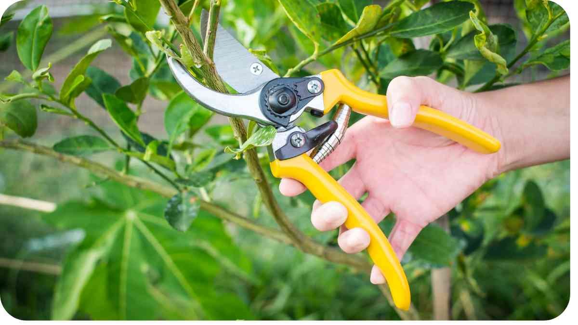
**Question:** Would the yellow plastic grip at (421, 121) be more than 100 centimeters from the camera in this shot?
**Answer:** No.

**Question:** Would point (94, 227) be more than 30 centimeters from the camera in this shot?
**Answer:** Yes.

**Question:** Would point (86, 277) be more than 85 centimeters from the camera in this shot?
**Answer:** No.

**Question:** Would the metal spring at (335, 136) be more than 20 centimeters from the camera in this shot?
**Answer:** Yes.

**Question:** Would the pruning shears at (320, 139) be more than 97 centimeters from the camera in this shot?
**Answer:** No.

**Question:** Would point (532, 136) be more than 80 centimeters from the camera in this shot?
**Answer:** No.

